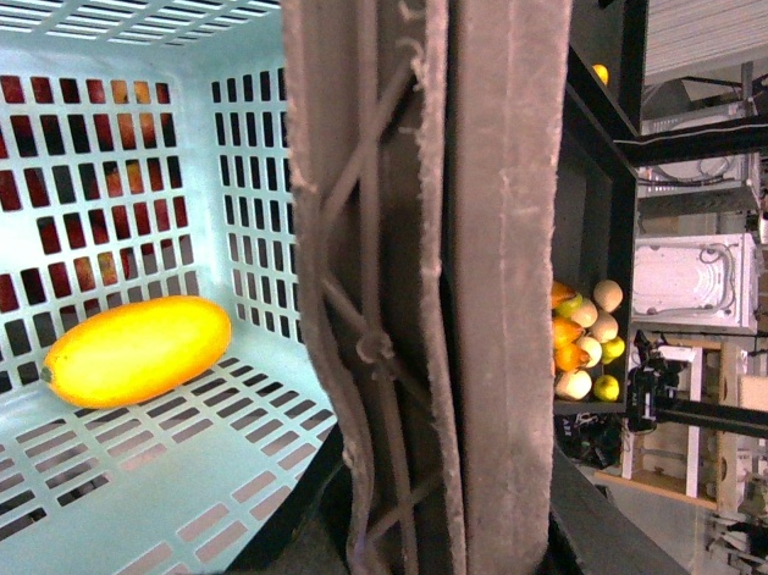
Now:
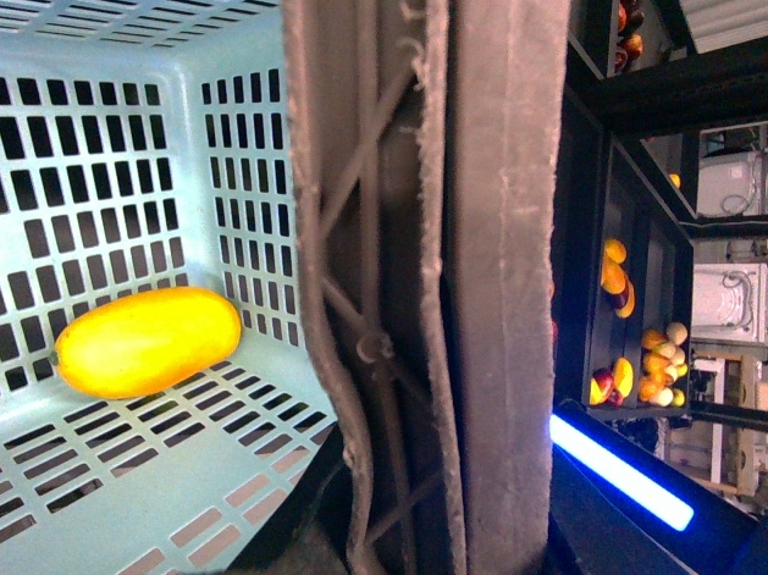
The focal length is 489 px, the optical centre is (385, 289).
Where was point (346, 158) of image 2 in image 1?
moved
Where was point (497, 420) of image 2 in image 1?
moved
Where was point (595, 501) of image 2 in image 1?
on the gripper
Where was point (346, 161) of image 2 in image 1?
moved
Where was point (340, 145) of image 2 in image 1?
moved
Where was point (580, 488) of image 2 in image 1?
on the gripper
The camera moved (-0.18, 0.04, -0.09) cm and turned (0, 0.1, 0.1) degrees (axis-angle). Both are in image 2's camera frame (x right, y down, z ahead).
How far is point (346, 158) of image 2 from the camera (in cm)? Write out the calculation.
Same point in image 1: it moved, so can't triangulate
Estimated depth ~ 7.2 cm
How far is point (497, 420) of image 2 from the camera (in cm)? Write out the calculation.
Same point in image 1: it moved, so can't triangulate
Estimated depth ~ 7.0 cm
